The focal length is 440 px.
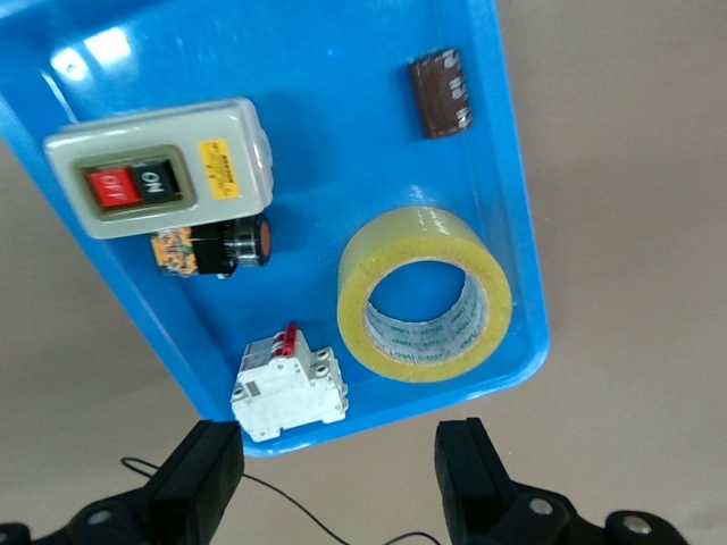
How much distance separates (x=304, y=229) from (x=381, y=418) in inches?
6.24

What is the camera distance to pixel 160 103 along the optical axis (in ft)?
0.833

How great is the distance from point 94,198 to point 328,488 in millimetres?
333

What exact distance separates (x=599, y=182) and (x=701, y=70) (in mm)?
82

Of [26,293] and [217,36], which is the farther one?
[26,293]

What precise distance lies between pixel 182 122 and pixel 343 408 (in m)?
0.221

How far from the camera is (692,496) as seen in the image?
0.471 meters

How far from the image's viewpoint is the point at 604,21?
249 millimetres

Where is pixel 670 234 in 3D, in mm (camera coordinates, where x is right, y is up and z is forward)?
(221, 31, 318)

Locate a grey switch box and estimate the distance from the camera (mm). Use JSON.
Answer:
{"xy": [158, 168], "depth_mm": 219}

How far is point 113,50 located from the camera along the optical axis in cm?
23.9

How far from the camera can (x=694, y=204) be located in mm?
308

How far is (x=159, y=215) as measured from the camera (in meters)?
0.231

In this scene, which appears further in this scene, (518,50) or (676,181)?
(676,181)

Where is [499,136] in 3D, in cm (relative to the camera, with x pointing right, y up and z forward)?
(7.5, 8.0, 24.9)

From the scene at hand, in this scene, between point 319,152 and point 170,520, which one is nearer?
point 170,520

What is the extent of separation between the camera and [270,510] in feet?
1.424

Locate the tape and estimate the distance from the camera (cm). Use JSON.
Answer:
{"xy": [425, 296], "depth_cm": 33.0}

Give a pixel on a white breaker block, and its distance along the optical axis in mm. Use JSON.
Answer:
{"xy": [286, 391], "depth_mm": 314}

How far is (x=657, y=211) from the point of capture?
12.13 inches
